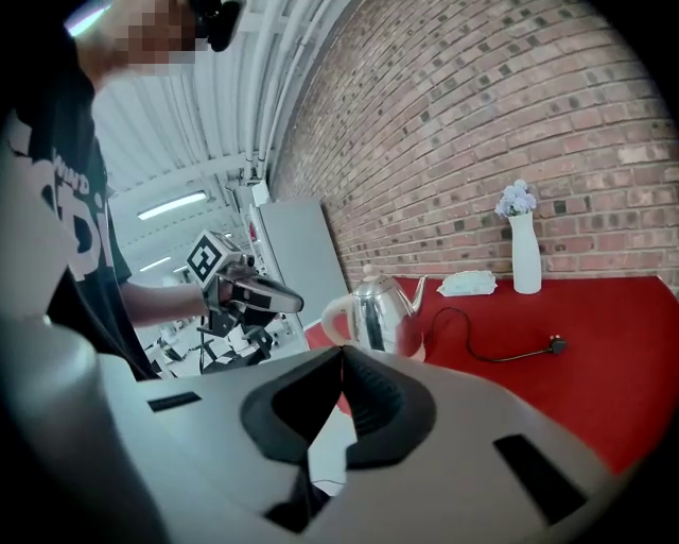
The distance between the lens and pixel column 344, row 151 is 93 cm.
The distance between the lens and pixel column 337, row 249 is 147 cm.
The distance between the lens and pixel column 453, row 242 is 60 cm.
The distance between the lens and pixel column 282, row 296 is 22 cm.
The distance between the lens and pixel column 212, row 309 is 19 cm.
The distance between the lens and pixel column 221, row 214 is 359 cm.
